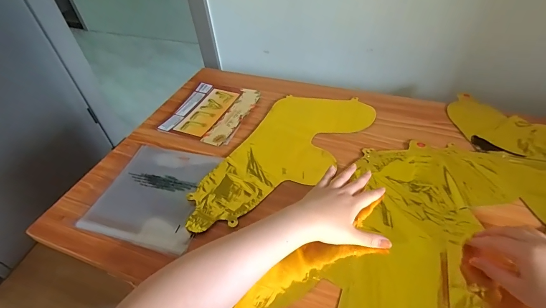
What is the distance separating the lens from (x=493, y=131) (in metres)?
0.569

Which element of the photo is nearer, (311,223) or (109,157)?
(311,223)

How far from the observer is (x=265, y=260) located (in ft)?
1.270

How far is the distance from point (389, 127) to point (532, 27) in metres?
0.400

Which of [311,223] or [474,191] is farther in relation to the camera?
[474,191]

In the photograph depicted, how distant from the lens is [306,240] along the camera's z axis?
40.7cm

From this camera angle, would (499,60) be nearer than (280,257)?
No

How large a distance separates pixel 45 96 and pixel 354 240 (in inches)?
56.66

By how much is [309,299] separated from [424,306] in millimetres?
142

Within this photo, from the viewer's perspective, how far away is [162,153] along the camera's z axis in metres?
0.614

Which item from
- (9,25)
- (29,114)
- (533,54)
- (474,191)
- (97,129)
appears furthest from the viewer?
(97,129)

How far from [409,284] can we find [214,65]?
2.876 ft

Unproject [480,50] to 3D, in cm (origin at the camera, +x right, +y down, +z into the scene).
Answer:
(49.7, -24.9, 71.8)

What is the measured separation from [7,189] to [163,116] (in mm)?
1117

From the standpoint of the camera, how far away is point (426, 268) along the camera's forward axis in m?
0.404

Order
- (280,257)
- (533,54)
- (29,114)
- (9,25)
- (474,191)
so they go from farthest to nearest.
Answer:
1. (29,114)
2. (9,25)
3. (533,54)
4. (474,191)
5. (280,257)

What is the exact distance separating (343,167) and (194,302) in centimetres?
33.2

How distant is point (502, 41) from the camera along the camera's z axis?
690mm

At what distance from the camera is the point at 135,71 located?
1878 mm

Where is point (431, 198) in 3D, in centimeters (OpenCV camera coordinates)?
(25.8, 7.2, 48.4)

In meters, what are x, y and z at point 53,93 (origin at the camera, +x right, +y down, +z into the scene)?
(-0.958, -0.265, 1.346)

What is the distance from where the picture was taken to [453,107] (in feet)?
2.093

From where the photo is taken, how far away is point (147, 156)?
60.3 centimetres
